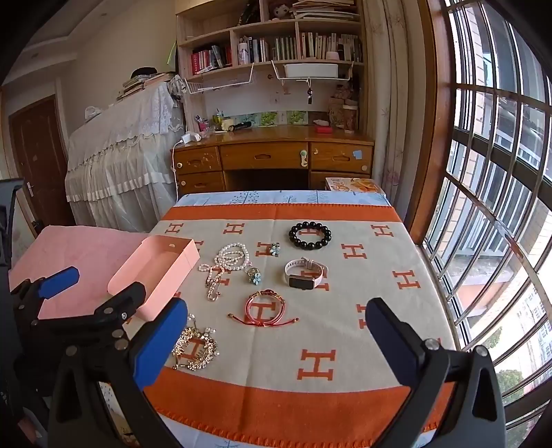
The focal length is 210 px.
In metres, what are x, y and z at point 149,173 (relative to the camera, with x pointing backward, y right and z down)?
(-1.123, -0.802, -0.404)

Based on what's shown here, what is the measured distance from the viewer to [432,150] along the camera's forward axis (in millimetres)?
626

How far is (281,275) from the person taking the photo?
0.370 meters

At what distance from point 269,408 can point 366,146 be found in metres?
1.100

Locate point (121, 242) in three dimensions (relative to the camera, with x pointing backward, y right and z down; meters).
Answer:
(-0.710, -0.648, 0.019)

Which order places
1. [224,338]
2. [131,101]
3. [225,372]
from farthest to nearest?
[131,101], [224,338], [225,372]

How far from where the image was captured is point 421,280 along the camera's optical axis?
1.062 feet

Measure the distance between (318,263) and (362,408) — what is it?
0.248 m

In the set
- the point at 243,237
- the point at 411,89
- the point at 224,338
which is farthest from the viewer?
the point at 411,89

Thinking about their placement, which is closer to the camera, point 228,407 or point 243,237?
point 228,407

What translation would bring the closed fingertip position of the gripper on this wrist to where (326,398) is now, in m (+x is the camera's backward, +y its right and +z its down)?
(-0.068, 0.059, 0.160)

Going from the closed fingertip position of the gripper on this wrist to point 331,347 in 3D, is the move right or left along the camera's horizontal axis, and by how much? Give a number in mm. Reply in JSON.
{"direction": "right", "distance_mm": 74}

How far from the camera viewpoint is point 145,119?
3.446ft

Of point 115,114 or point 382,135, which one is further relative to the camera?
point 115,114

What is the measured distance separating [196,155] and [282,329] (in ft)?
3.709

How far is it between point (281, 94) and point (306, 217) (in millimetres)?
1249

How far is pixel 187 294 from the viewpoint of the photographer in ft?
1.135

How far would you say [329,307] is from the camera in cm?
30.8

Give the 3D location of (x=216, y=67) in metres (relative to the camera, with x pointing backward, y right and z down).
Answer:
(-1.043, -0.408, -1.150)

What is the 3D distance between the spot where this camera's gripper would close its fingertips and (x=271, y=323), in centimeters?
18.6

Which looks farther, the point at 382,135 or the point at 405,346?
the point at 382,135

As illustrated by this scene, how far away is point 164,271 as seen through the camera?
392 mm

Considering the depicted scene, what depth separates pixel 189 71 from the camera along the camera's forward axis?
3.413 ft

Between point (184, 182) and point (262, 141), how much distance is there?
57.8cm

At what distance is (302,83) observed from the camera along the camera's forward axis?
1197 mm

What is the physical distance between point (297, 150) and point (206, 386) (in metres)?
1.048

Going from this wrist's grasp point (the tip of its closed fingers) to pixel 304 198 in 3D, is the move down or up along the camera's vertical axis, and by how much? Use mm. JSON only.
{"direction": "up", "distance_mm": 148}
